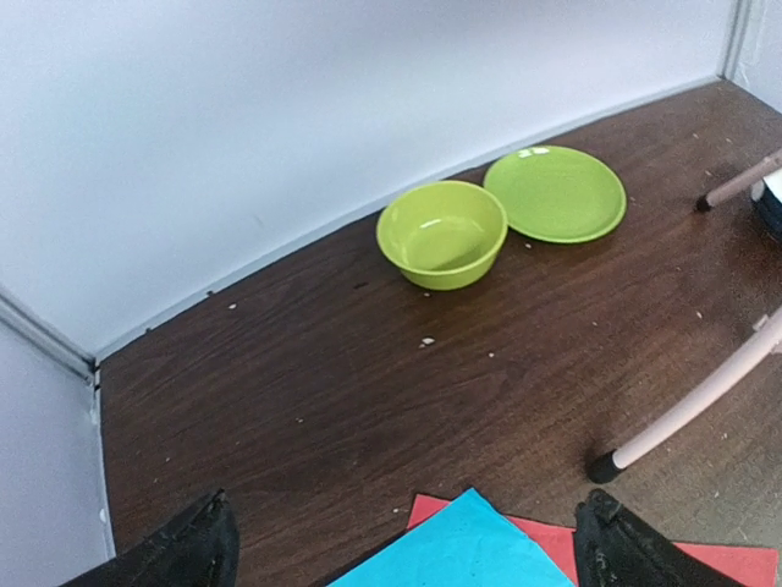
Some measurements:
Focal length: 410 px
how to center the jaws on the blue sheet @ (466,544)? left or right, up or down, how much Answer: right 4.2 cm, down 16.5 cm
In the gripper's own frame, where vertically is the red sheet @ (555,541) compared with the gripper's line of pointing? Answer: down 15.9 cm
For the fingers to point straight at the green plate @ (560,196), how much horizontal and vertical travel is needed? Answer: right 16.4 cm, up 2.6 cm
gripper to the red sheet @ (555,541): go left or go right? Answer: right
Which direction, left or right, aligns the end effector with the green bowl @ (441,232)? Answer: right
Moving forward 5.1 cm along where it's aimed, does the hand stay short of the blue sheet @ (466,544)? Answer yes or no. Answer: yes
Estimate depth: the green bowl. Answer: 39.2 cm
